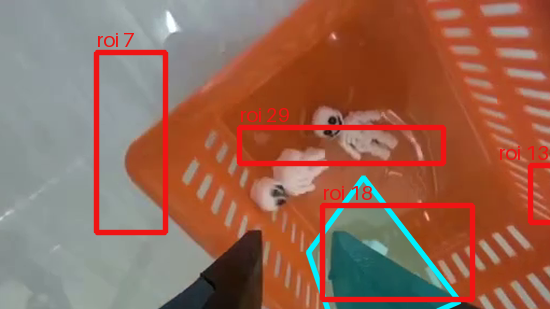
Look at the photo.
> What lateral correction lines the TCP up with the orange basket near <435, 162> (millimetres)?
Right by 62 millimeters
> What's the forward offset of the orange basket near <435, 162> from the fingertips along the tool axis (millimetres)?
~55 millimeters
